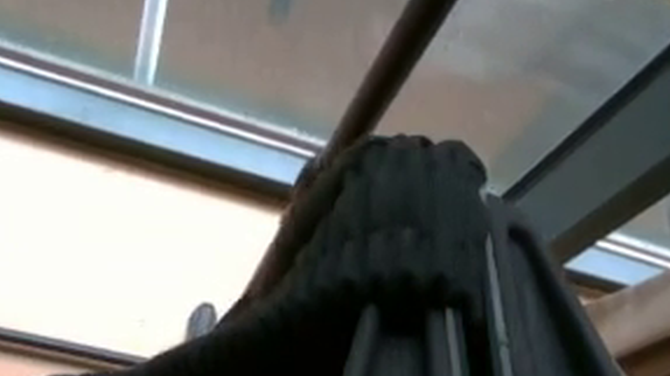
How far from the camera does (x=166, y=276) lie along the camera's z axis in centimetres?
119.7

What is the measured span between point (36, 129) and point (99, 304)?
312 millimetres

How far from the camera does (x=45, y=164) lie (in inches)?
48.30

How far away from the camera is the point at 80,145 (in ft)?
4.13

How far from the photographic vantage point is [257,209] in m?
1.30

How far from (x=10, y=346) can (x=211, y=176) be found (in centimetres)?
41.2

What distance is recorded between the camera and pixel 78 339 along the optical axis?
1.12 metres

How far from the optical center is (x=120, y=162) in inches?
49.86

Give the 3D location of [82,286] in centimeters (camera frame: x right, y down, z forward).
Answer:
(-37.7, 14.9, 115.5)

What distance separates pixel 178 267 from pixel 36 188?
0.25 meters

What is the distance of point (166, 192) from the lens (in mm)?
1262

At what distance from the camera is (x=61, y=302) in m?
1.13

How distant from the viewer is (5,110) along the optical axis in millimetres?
1252

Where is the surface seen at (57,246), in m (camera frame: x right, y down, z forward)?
(-0.418, 0.091, 1.170)

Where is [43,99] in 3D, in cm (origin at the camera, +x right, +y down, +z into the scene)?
(-47.3, -14.1, 128.4)
